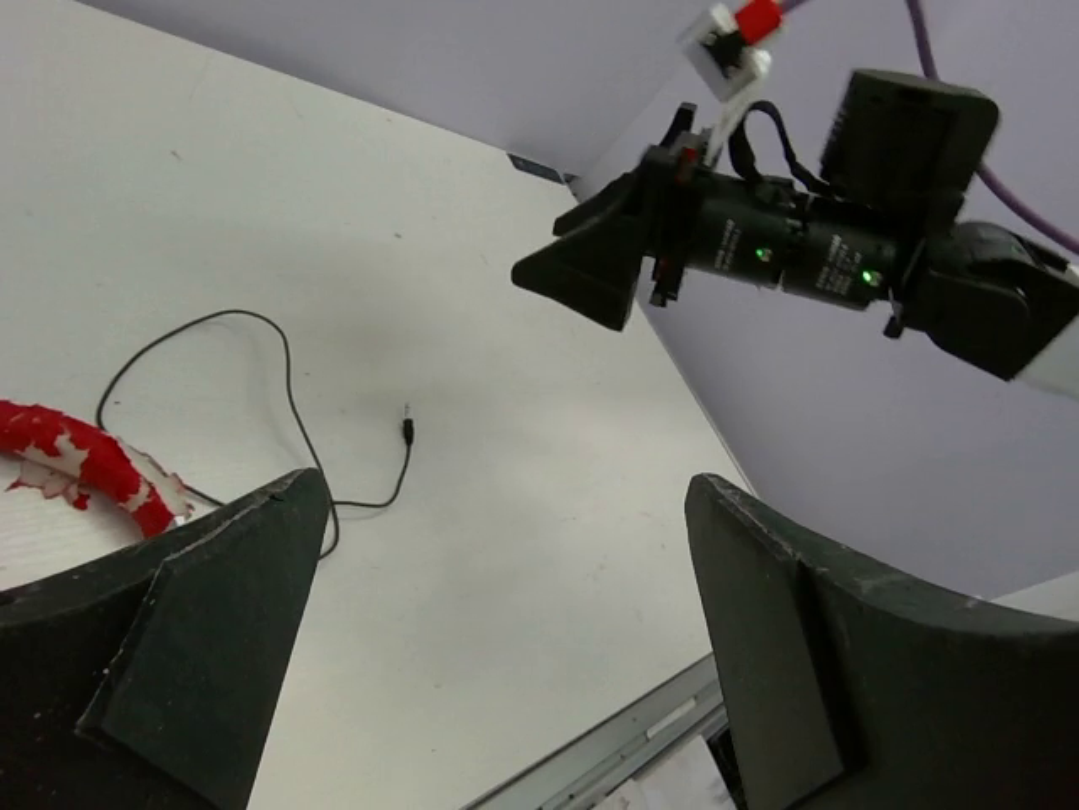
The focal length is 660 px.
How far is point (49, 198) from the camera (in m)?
0.438
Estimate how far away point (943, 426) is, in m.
0.749
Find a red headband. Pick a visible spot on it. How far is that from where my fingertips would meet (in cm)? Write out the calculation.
Where the fingertips would meet: pixel (502, 486), depth: about 14.9 cm
Red headband: pixel (76, 461), depth: about 34.1 cm
Forward = object depth - fingertip depth = 34.1 - 14.9 = 19.2 cm
Right of the fingertips: about -22.9 cm
Down from the fingertips: about 0.9 cm
Total distance = sqrt(forward^2 + right^2 + down^2) = sqrt(19.2^2 + (-22.9)^2 + 0.9^2) = 29.9 cm
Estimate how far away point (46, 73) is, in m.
0.494
